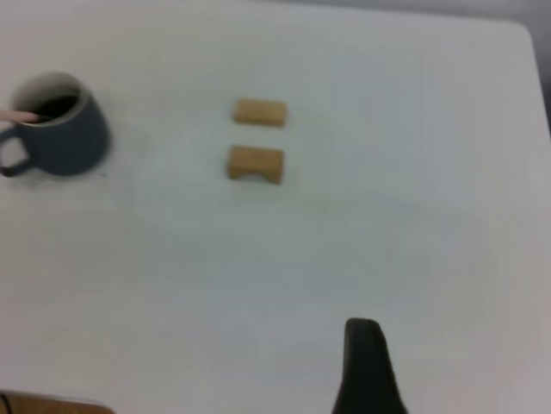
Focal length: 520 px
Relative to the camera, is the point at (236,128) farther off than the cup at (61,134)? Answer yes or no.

Yes.

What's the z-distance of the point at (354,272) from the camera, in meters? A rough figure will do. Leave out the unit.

0.53

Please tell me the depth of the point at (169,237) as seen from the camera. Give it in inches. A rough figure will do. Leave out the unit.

22

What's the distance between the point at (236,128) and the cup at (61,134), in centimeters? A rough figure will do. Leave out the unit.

19

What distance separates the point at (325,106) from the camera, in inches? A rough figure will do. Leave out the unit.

26

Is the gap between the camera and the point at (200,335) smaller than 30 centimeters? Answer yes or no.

No.

